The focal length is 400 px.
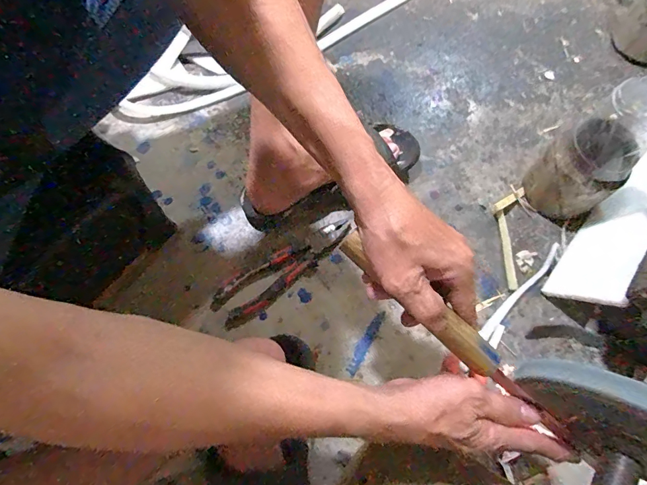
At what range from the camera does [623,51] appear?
2.294 ft

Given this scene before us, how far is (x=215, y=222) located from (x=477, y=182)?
0.398 metres

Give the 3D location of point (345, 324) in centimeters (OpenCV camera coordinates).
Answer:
(2.9, 10.7, 52.4)

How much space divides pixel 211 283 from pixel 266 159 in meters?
0.182

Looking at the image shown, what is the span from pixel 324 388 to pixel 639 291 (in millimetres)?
325

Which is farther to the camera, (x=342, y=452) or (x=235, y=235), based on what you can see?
(x=235, y=235)

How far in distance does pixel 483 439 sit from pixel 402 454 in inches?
4.71

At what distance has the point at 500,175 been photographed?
606 mm

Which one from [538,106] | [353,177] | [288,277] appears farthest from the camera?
[538,106]

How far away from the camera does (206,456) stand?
0.408 meters

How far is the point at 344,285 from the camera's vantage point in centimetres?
54.2

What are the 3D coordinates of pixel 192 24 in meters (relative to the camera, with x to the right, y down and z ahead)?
(-0.093, -0.156, 0.289)

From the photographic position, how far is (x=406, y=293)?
0.286 metres

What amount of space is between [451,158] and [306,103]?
0.403 metres

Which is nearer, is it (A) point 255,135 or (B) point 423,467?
(B) point 423,467

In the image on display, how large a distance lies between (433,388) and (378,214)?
148 millimetres

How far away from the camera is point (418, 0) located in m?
0.766

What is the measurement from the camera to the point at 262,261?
559 mm

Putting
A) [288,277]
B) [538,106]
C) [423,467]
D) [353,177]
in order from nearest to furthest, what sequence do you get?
[353,177] → [423,467] → [288,277] → [538,106]

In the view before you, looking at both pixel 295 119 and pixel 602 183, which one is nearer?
pixel 295 119

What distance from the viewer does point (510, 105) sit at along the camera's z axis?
25.81 inches

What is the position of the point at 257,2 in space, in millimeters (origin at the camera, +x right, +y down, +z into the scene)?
(-44, -159, 268)

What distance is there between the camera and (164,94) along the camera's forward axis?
670 mm
